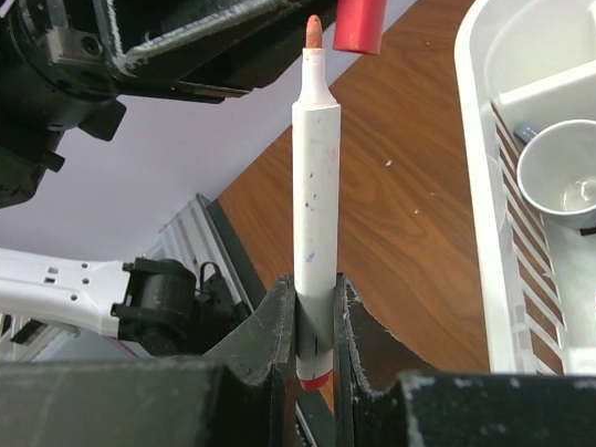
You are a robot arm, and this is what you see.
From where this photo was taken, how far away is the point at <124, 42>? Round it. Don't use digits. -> Fourteen centimetres
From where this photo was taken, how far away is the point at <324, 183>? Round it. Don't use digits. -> Eleven centimetres
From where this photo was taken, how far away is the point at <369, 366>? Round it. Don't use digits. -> Eight centimetres
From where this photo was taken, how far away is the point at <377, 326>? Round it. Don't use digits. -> Ten centimetres
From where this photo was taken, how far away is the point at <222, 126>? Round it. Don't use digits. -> Seventy centimetres
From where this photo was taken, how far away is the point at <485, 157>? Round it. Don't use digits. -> Twenty-five centimetres
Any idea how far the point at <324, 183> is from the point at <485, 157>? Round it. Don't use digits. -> Eighteen centimetres
